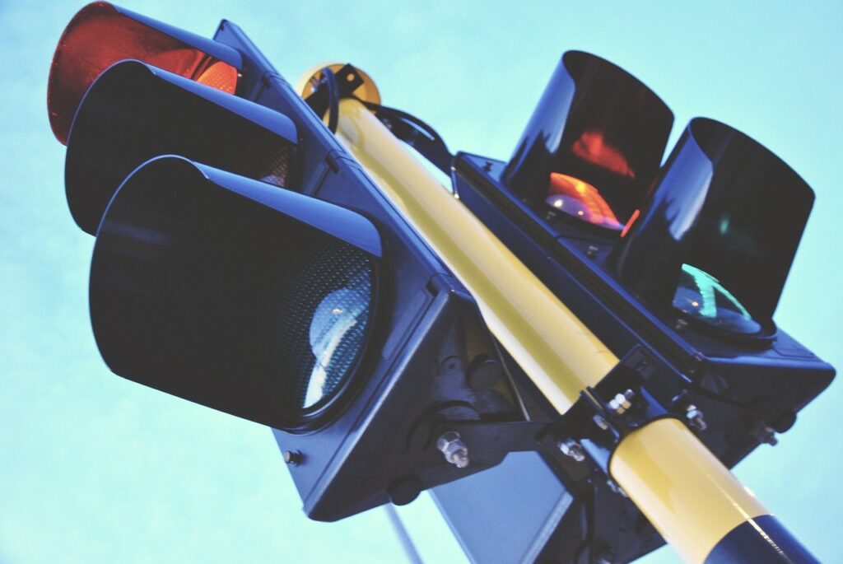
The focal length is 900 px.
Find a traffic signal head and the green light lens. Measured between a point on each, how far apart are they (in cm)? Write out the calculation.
Traffic signal head: pixel (264, 265), depth ~ 103.6 cm
Green light lens: pixel (711, 303), depth ~ 138.4 cm
Offset across the image ~ 63.0 cm
Depth offset = 138.4 - 103.6 = 34.8 cm
Total distance = sqrt(offset across the image**2 + depth offset**2) = sqrt(63.0**2 + 34.8**2) = 72.0 cm
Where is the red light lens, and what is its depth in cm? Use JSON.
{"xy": [581, 202], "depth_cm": 171.4}
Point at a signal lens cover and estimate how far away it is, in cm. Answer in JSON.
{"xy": [319, 323], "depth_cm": 96.9}
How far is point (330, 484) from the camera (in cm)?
90.9
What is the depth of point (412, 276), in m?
0.91
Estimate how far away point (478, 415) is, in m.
0.93
